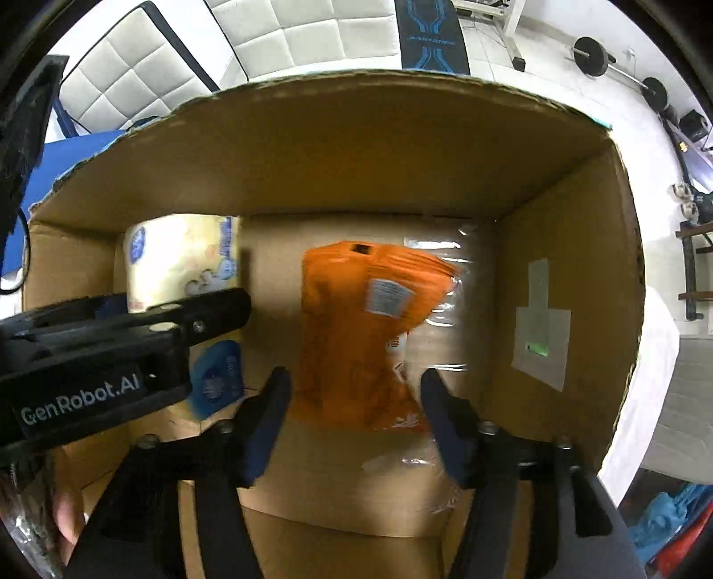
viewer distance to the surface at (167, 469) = 0.060 m.
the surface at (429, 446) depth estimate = 0.187 m.
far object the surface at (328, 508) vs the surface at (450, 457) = The surface at (328, 508).
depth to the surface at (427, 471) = 0.189 m.
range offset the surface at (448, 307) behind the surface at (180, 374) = 0.084 m.
